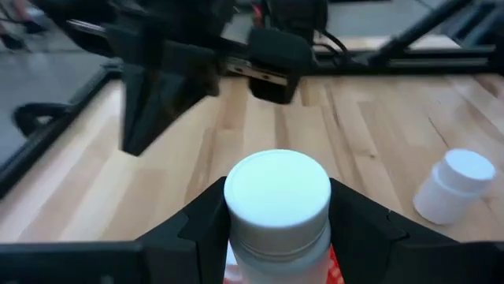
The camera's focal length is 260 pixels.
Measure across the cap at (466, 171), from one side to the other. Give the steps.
Real size ≈ 3.8 cm
Edge pixels: (456, 190), (476, 153)
Size in pixels = √((476 - 456)² + (190 - 153)²) = 42 px
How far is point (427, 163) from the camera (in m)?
0.308
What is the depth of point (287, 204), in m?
0.079
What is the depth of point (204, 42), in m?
0.173
